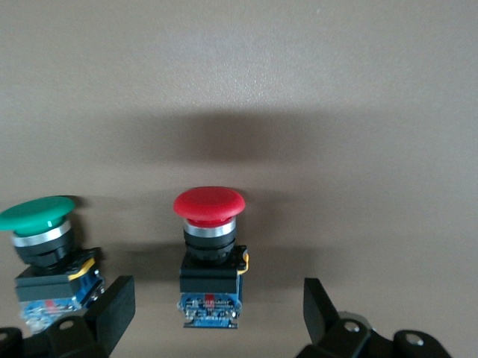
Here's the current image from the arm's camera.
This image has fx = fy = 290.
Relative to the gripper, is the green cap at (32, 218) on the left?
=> Yes.
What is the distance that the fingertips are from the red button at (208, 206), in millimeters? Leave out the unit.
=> 48
